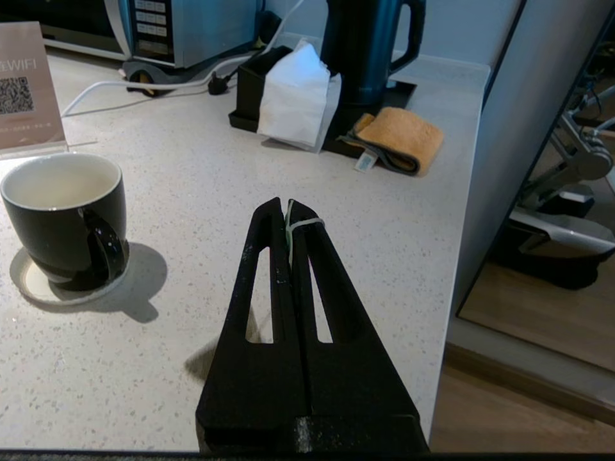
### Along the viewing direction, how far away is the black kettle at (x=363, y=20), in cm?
66.2

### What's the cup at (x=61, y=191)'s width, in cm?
8.3

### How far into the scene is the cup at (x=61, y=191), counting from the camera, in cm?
36.2

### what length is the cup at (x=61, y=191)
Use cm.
11.7

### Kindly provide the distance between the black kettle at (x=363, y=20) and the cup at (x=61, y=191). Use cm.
55.2

